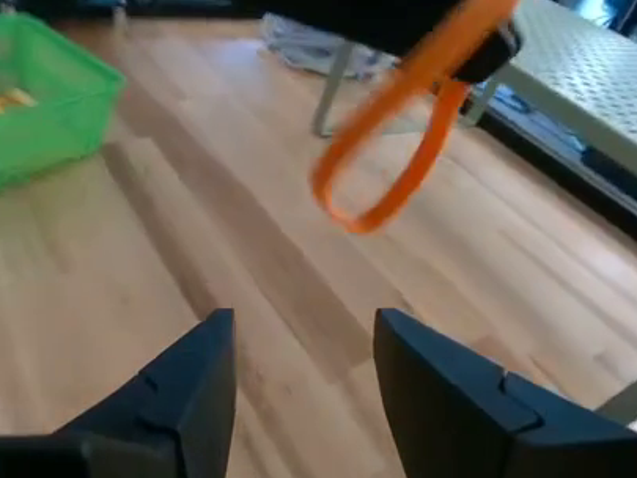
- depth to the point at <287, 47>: 22.0 inches
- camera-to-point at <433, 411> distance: 3.1 inches
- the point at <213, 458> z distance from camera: 3.0 inches
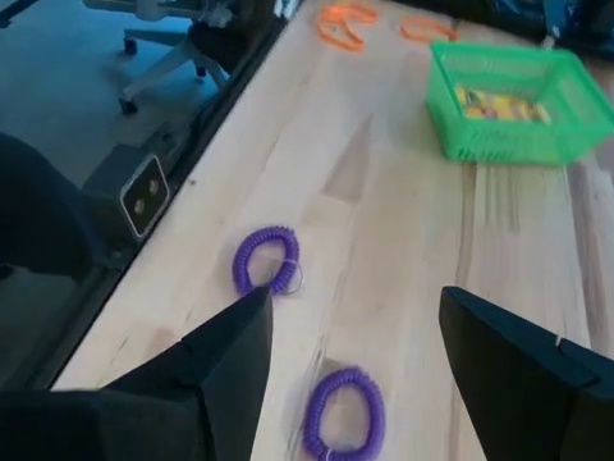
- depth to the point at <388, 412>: 9.4 inches
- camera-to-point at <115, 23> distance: 71.0 inches
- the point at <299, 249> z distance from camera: 11.8 inches
